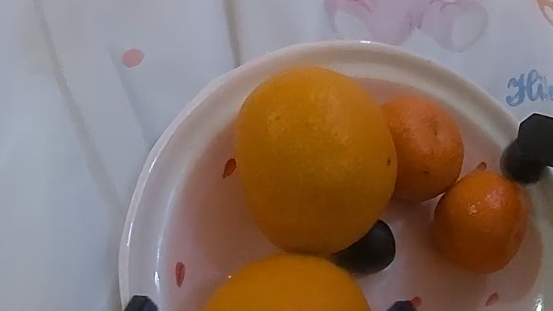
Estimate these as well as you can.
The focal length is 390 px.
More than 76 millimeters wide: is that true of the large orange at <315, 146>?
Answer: Nope
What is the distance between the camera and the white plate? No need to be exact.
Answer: Around 142 millimeters
